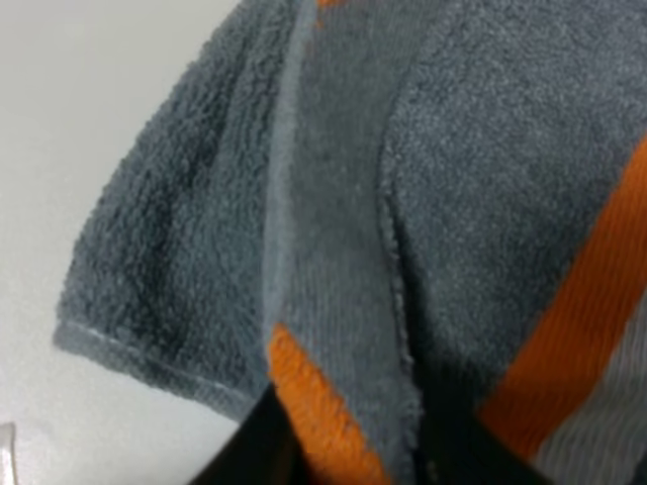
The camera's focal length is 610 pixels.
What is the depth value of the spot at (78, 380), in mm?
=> Roughly 132 millimeters.
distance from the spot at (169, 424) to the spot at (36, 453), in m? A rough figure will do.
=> It's about 0.03 meters.
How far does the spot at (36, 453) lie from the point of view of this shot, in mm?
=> It's 129 millimeters away.
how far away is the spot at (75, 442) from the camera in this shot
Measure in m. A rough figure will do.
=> It's 0.13 meters away.
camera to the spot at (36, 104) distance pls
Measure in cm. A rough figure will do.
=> Roughly 14 centimeters from the viewpoint.
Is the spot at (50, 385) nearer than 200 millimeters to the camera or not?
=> Yes
